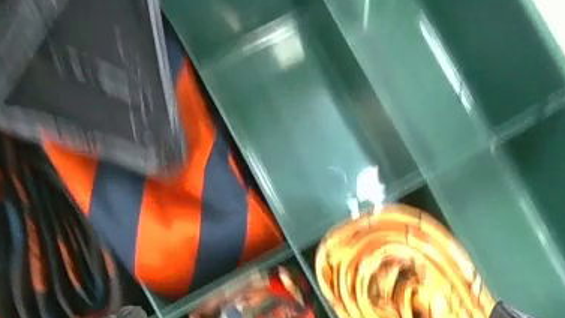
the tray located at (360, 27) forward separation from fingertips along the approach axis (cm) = 19.7
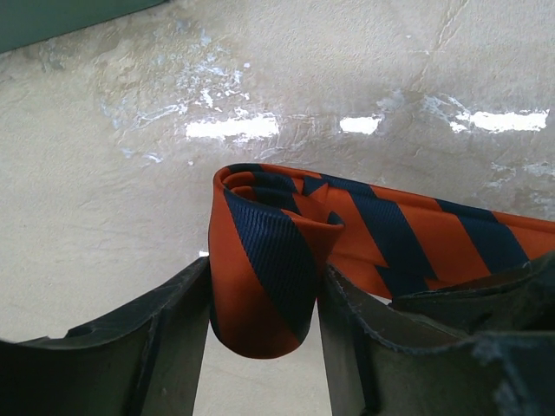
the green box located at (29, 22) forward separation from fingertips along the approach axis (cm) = 11.5
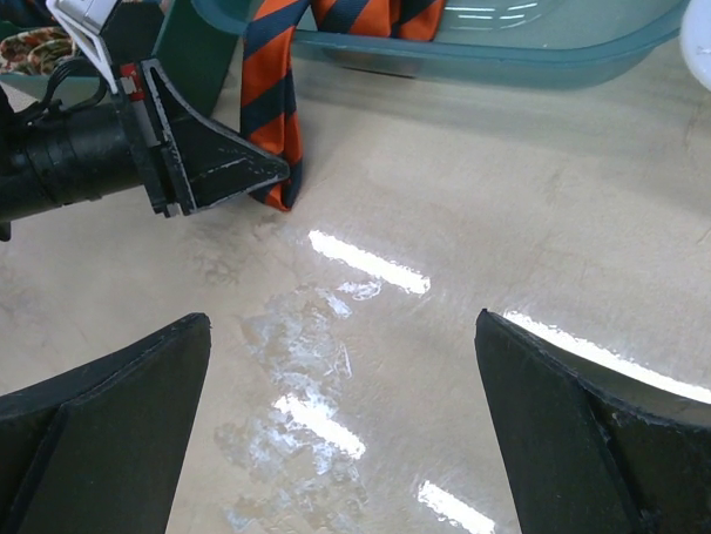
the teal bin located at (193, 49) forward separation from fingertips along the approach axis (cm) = 29.2
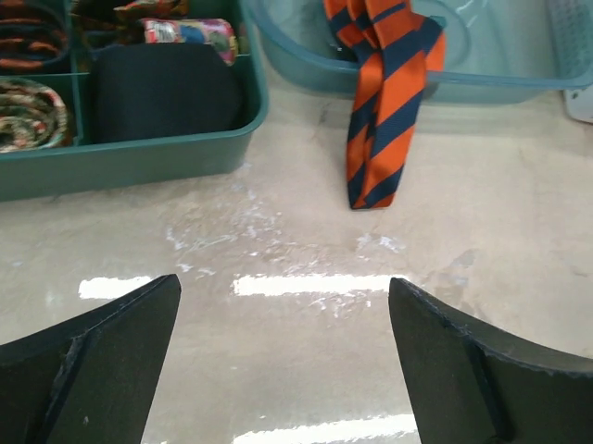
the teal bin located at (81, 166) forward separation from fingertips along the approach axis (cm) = 9.8
